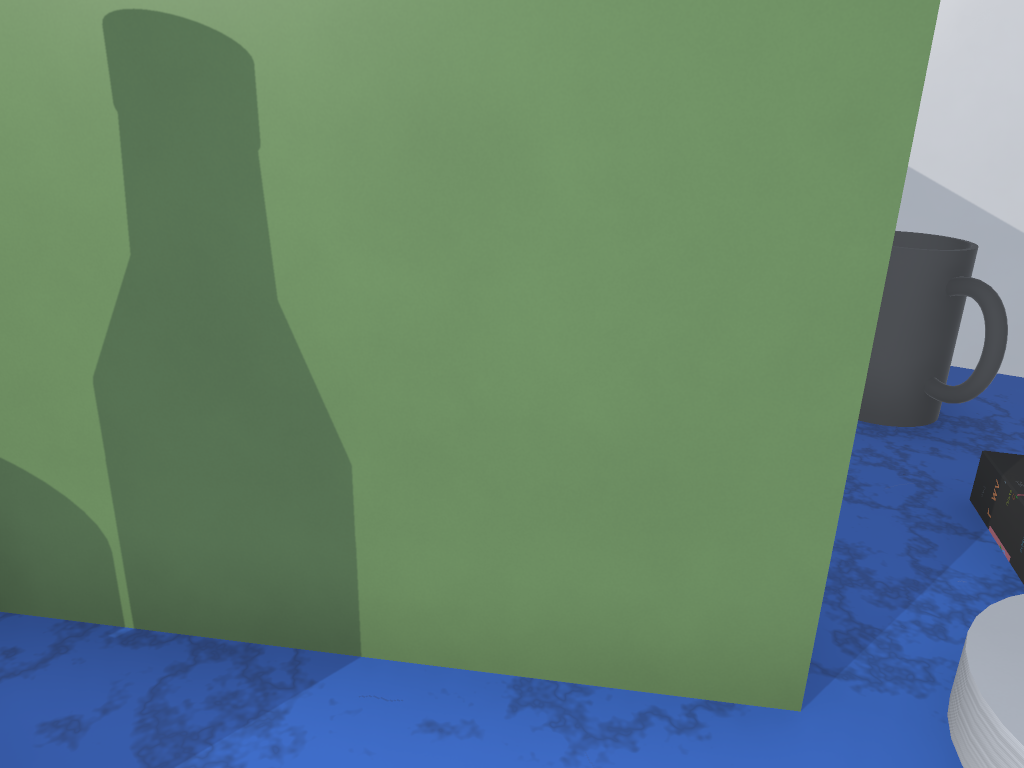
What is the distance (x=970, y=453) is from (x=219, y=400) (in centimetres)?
38.1

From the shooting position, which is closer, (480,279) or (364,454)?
(480,279)

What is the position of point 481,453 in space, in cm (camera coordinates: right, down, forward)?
(-0.9, 2.0, 22.1)

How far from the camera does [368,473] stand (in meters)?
0.228

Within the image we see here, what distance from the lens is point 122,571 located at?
0.254 m

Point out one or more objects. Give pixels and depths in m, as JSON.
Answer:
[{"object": "mug", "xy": [928, 331], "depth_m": 0.427}]

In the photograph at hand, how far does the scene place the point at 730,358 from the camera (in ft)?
0.660

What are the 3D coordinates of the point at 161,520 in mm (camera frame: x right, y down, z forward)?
(-111, 43, 245)

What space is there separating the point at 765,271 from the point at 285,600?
0.577ft

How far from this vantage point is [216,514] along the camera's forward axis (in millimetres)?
241

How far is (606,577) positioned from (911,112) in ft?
0.472

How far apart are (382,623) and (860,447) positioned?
11.39 inches

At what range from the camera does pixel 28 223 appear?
21.7cm

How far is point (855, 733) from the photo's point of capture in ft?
0.745

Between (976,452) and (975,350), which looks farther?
(975,350)

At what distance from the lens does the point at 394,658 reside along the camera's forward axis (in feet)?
0.821

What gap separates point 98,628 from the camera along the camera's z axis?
262 mm

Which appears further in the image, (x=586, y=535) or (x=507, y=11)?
(x=586, y=535)
